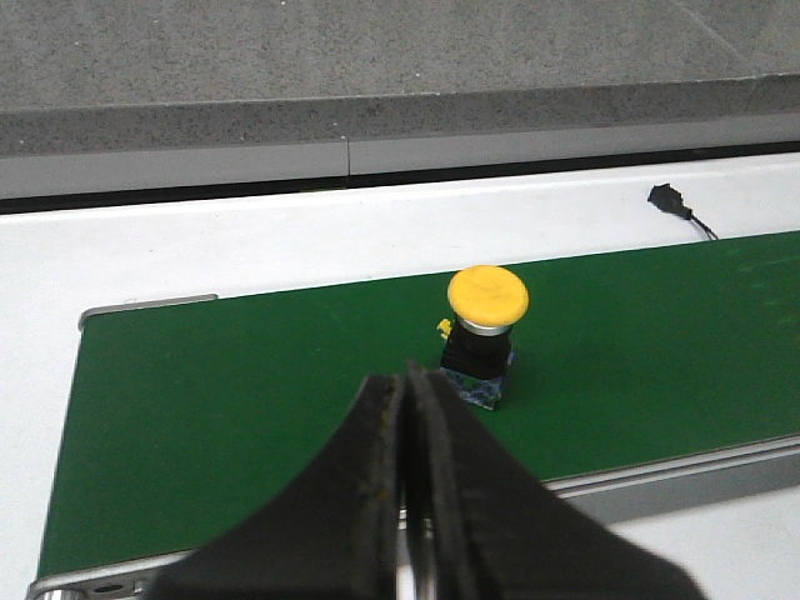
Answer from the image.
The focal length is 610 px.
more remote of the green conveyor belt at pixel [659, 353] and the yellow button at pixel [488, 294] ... green conveyor belt
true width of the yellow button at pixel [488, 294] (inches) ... 1.4
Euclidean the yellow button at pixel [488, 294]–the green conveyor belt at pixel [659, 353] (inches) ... 5.6
